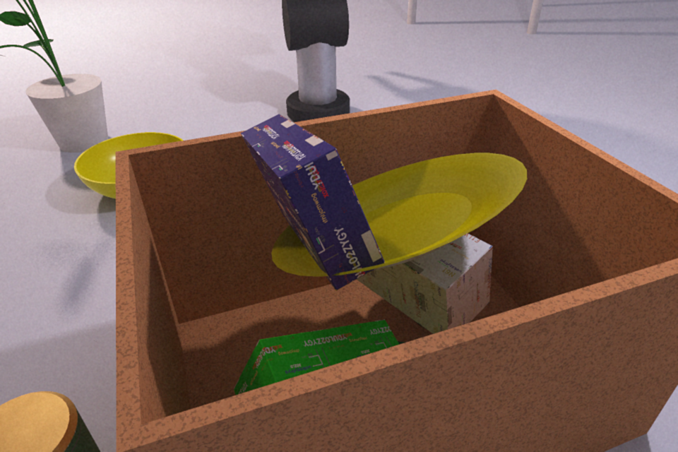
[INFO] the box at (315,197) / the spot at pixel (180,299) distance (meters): 0.309
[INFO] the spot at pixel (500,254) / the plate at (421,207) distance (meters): 0.215
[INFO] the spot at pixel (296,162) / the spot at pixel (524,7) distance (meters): 1.810
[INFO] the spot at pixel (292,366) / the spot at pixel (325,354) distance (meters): 0.031
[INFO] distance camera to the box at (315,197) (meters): 0.300
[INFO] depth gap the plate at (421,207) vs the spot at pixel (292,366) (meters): 0.071
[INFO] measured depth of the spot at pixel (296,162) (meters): 0.301
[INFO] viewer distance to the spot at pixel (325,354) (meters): 0.373
